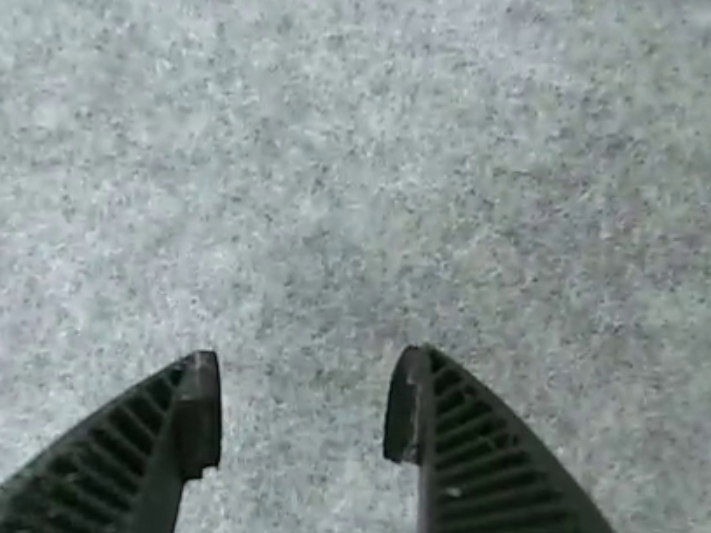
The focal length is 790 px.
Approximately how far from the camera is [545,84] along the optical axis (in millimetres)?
163

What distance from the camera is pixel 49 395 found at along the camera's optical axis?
151 mm

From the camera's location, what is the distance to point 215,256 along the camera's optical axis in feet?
0.507

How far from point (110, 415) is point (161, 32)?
0.078m

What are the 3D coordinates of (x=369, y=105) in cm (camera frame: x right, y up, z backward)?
(0.3, 3.2, -15.8)

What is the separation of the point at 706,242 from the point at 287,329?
87mm

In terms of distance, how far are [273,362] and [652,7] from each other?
0.339 ft

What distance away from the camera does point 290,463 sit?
15.9 centimetres

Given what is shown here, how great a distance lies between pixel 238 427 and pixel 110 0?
87 mm

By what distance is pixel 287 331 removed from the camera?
15.8cm

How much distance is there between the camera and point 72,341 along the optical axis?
0.495ft

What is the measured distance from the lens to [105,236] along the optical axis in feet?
0.494

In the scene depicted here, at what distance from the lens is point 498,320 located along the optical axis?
0.543 ft

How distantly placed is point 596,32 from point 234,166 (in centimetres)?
7.7

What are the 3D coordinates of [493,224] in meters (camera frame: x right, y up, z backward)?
(0.027, 0.008, -0.164)

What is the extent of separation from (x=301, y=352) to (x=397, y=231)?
0.031 metres

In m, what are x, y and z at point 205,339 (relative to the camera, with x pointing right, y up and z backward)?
(-0.030, -0.015, -0.155)

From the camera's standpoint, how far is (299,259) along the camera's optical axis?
0.157 m
